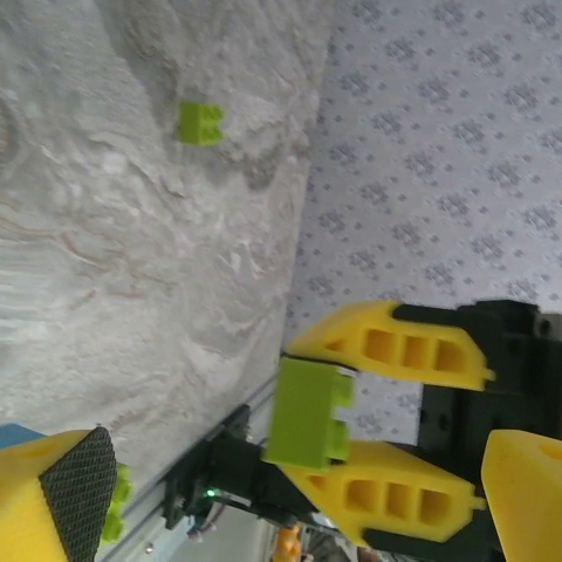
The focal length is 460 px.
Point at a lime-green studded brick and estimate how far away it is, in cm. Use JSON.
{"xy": [305, 438], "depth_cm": 13.9}
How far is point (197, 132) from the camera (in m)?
0.361
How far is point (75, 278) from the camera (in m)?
0.290
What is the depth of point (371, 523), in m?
0.146
